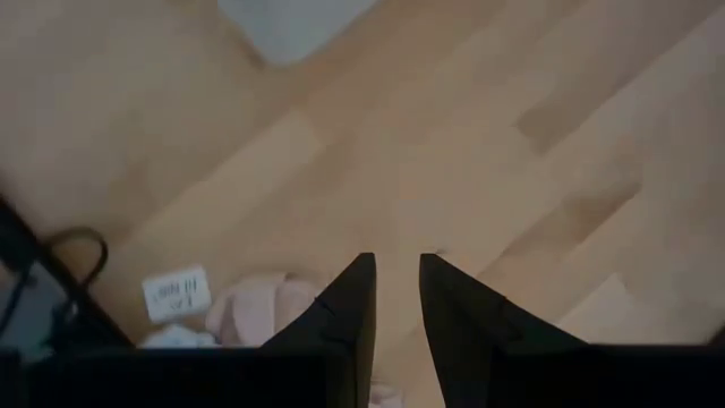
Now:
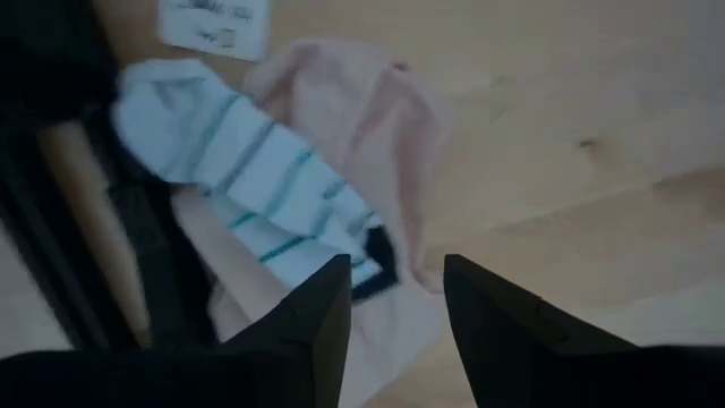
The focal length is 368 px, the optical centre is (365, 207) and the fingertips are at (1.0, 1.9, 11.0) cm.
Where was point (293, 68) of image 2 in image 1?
[230, 301]
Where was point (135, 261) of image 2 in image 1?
out of view
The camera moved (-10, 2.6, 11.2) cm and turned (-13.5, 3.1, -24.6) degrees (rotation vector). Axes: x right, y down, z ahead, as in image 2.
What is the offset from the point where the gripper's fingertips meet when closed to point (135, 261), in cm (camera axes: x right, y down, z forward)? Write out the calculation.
Same point in image 1: out of view, so can't triangulate
Estimated depth ≈ 18.5 cm
Right of the camera = (x - centre x) × depth / focal length = (135 - 365) × 18.5 / 368 = -11.6 cm
Down from the camera = (y - centre y) × depth / focal length = (261 - 207) × 18.5 / 368 = 2.7 cm
Offset = (right, down, depth) - fingertips = (-11.6, 2.7, 18.5) - (1.0, 1.9, 11.0) = (-12.6, 0.8, 7.5) cm
Would the fingertips close on that exact spot? no
